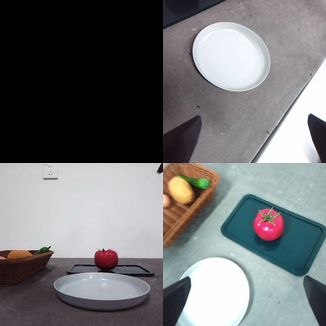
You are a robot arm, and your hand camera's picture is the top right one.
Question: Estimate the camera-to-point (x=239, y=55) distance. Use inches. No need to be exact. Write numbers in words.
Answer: sixteen inches

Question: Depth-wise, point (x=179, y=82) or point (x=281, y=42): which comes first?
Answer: point (x=179, y=82)

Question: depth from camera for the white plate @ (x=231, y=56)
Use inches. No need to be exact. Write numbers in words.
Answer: fifteen inches

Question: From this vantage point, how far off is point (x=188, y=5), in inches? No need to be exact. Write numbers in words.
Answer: sixteen inches

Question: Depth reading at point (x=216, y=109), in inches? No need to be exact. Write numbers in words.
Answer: thirteen inches

